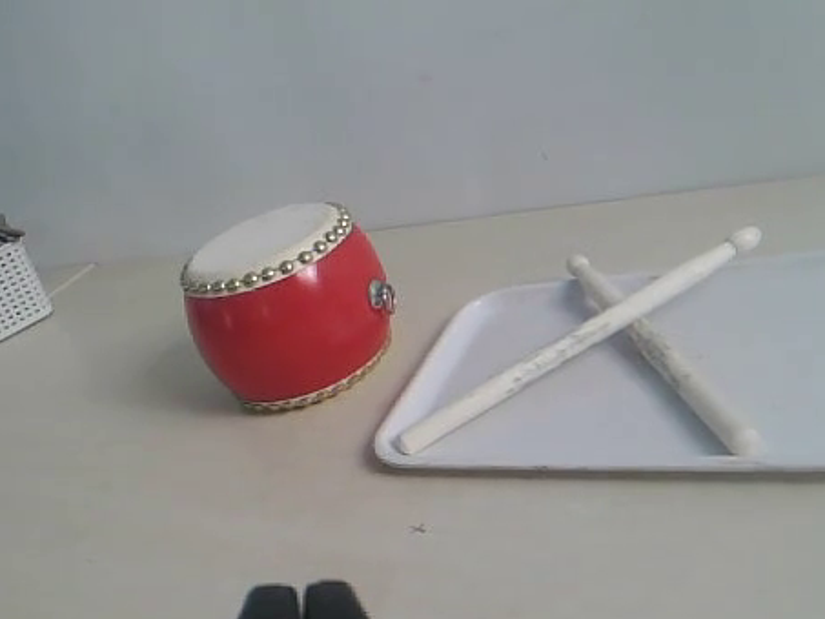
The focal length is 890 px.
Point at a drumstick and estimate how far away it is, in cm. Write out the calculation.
Location: (678, 281)
Edge pixels: (399, 448), (759, 232)
Span in the image = sqrt((759 - 399)^2 + (448 - 232)^2) = 420 px
Actual span: about 23.2 cm
Depth = focal length * actual span / span in the image = 890 * 23.2 / 420 = 49.2 cm
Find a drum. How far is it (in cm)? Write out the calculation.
Location: (290, 292)
Edge pixels: (200, 353), (379, 263)
Span in the image = sqrt((379 - 200)^2 + (353 - 263)^2) = 200 px
Actual span: about 13.6 cm
Depth = focal length * actual span / span in the image = 890 * 13.6 / 200 = 60.5 cm
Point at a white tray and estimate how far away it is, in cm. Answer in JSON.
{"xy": [774, 328], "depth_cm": 48.5}
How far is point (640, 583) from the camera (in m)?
0.377
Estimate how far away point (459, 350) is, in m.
0.595
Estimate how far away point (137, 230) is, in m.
1.080
